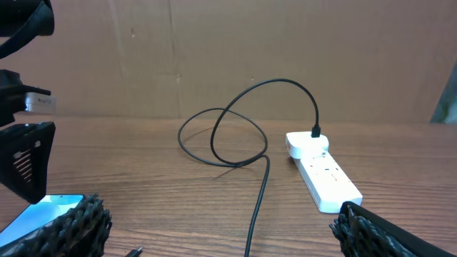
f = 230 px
If a line-scan sensor read this frame column by column starting from the right edge, which would it capture first, the phone near (x=40, y=213) or the white adapter near (x=332, y=188)? the white adapter
Which way should a wrist camera swing, right or left, to re-center its view from the phone near (x=40, y=213) to the white adapter near (x=332, y=188)? right
